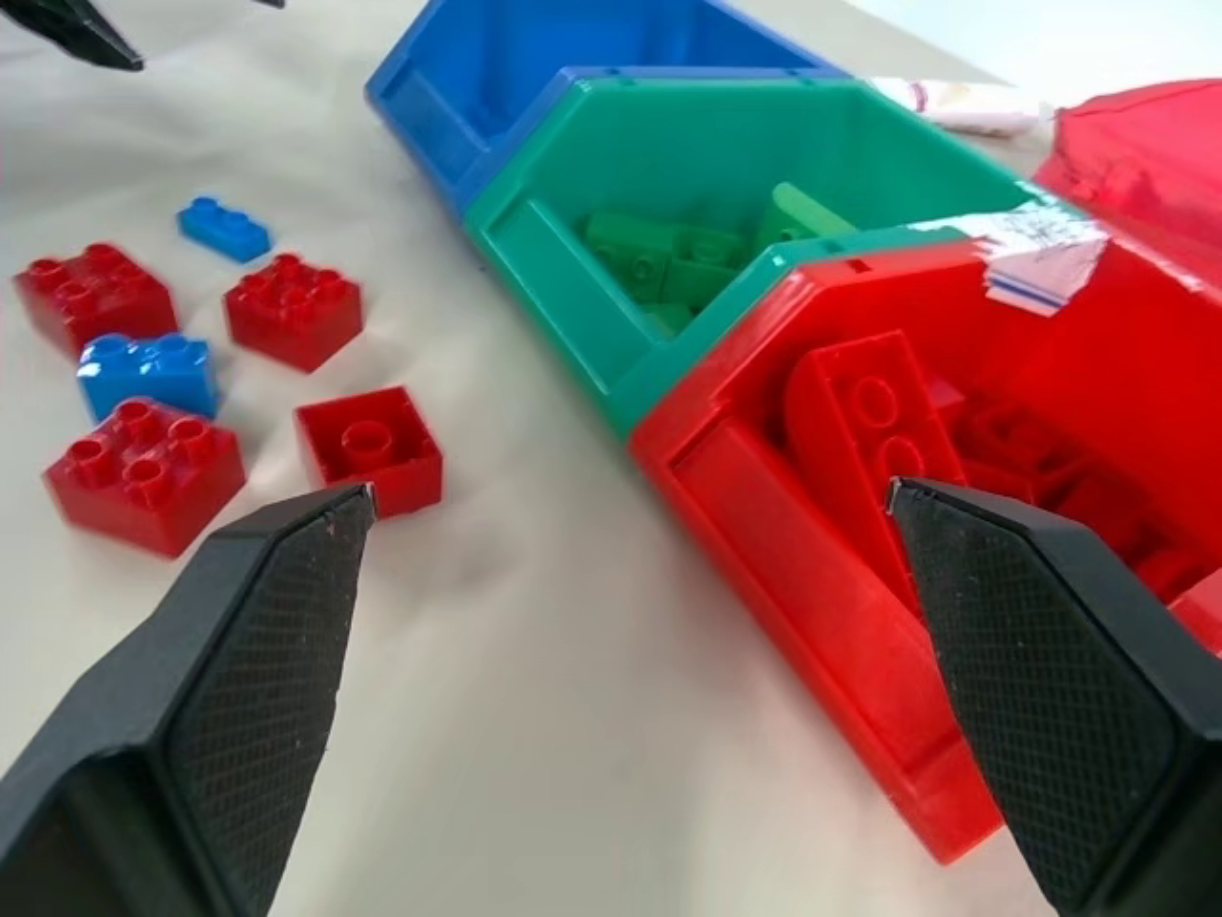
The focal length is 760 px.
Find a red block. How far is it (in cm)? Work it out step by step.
Location: (155, 472)
Endpoints: (124, 539), (168, 408)
Size in pixels = √((168 - 124)² + (539 - 408)²) = 138 px
Physical size ≈ 3.5 cm
Depth = focal length × physical size / size in pixels = 760 × 3.5 / 138 = 19.3 cm
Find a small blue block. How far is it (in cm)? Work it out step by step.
Location: (222, 230)
Endpoints: (184, 210), (267, 249)
Size in pixels = √((267 - 184)² + (249 - 210)²) = 92 px
Physical size ≈ 3.4 cm
Depth = focal length × physical size / size in pixels = 760 × 3.4 / 92 = 28.1 cm
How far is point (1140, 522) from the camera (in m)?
0.225
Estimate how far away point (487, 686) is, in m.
0.175
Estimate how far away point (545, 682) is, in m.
0.178
